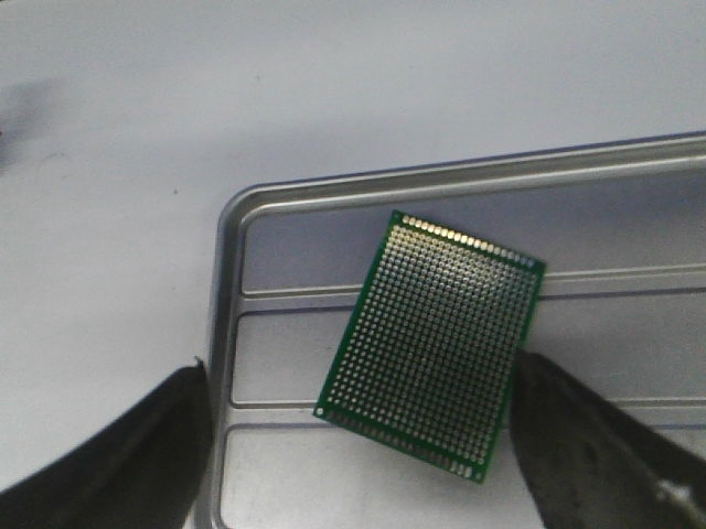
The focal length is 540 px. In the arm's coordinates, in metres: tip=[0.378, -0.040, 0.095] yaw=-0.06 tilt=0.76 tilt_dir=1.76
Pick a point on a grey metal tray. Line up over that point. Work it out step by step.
Grey metal tray: pixel (613, 214)
Where the gripper would land: (421, 425)
Offset right in the picture: about 0.078 m
Offset up in the picture: about 0.074 m
Picture right, in the arm's axes = (cos(yaw), sin(yaw)) = (cos(-0.06), sin(-0.06)) = (0.998, -0.060)
Picture up, in the arm's axes = (-sin(yaw), cos(yaw)) = (0.060, 0.998)
Move = offset right * picture right + offset up * picture up = 0.078 * (0.998, -0.060) + 0.074 * (0.060, 0.998) = (0.082, 0.069) m
Goal = tip + move = (0.378, -0.040) + (0.082, 0.069) = (0.460, 0.029) m
Length of the move = sqrt(0.082^2 + 0.069^2) = 0.107 m
Lined up already (within 0.02 m)? 0.107 >= 0.02, so no
